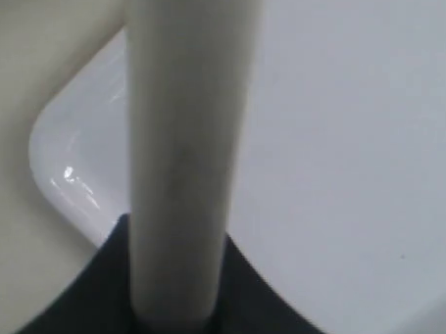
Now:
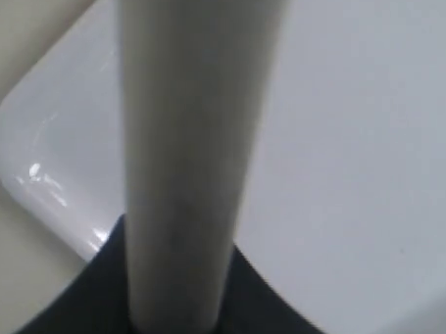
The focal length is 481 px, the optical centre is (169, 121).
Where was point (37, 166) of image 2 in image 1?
[70, 169]
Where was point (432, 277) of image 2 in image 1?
[432, 282]
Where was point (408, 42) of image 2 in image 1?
[401, 62]
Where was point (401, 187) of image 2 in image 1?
[399, 195]
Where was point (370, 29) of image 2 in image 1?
[366, 51]
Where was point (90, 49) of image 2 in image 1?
[120, 66]
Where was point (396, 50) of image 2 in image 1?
[391, 69]
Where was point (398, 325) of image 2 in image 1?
[401, 328]
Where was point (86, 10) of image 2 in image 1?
[117, 32]
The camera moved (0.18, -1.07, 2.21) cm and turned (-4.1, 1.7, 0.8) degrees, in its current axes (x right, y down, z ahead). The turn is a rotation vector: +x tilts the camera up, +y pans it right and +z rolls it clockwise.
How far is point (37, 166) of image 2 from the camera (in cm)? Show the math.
Same point in image 1: (70, 169)
Lens distortion: small
Without the rotation = (70, 169) rotated by (4.1, -1.7, -0.8) degrees = (56, 136)
Shift in y = 136 - 166 = -30 px
Pixels from centre = 136 - 121 = 15 px
Depth = (focal length · move down - pixels from centre · move ahead) / shift = (481 · (-1.07) - 15 · 2.21) / (-30) = (-514.67 - 33.15) / (-30) = -547.82 / (-30) = 18.3 cm
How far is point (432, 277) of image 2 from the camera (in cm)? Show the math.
Same point in image 1: (432, 282)
Lens distortion: small
Without the rotation = (432, 282) rotated by (4.1, -1.7, -0.8) degrees = (411, 239)
Shift in y = 239 - 277 = -38 px
Pixels from centre = 239 - 121 = 118 px
Depth = (focal length · move down - pixels from centre · move ahead) / shift = (481 · (-1.07) - 118 · 2.21) / (-38) = (-514.67 - 260.78) / (-38) = -775.45 / (-38) = 20.4 cm
